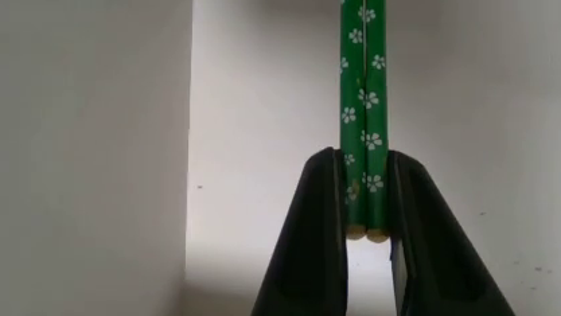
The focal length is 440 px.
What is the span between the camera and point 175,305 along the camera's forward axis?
25.3cm

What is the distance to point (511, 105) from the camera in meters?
0.20

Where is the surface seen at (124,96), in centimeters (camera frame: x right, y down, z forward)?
(-6.0, -2.4, 17.9)

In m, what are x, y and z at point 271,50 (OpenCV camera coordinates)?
(-0.004, -0.054, 0.225)

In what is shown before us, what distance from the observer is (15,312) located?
0.14 m

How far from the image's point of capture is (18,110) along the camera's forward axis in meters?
0.13

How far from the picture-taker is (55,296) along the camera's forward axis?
0.509 feet

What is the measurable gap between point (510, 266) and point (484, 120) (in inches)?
3.09

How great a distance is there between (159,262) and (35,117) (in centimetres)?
11.3

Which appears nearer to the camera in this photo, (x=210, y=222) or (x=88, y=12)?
(x=88, y=12)

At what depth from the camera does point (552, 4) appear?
186 mm

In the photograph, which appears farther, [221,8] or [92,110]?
[221,8]

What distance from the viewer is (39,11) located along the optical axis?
13.4 centimetres

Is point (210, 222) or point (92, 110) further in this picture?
point (210, 222)

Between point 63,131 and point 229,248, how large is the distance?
0.13 meters

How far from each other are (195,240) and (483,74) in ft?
0.58

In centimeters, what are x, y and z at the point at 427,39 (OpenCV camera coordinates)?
(7.0, -5.6, 20.4)

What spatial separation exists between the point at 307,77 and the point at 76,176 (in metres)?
0.12

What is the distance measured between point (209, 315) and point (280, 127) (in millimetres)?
122

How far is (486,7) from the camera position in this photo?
19.4 centimetres

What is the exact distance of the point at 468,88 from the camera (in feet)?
0.67
